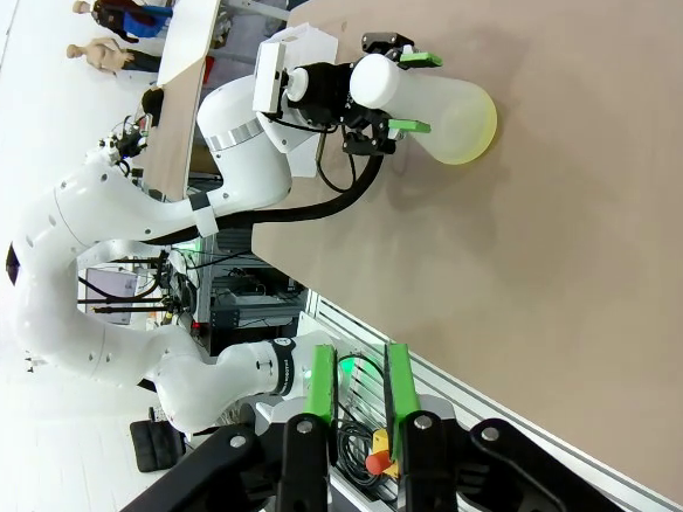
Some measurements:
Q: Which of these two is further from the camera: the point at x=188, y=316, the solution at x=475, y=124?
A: The point at x=188, y=316 is deeper.
